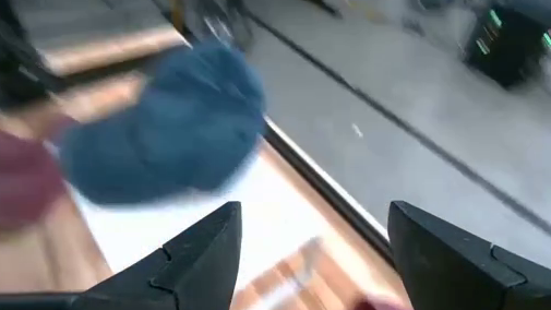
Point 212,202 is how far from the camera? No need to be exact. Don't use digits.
Forty-two centimetres.
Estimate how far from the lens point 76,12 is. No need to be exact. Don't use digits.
Three hundred one centimetres.
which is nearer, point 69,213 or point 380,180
Point 69,213.
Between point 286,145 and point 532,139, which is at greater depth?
Point 532,139.
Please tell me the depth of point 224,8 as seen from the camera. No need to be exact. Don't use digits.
Two hundred eighty-nine centimetres.
